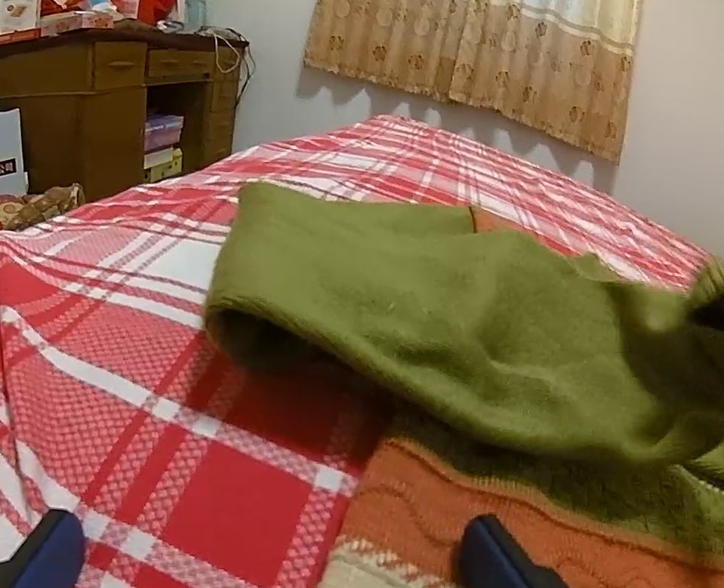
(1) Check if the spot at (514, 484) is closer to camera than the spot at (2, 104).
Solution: Yes.
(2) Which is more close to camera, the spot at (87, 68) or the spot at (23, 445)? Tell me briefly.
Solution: The spot at (23, 445) is in front.
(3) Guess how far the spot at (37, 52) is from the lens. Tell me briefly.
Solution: Roughly 109.4cm.
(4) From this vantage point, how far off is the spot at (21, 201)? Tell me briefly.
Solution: Roughly 120.0cm.
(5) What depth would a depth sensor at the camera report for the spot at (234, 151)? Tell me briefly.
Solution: Approximately 233.2cm.
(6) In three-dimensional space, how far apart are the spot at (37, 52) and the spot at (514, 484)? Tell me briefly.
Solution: 168.5cm
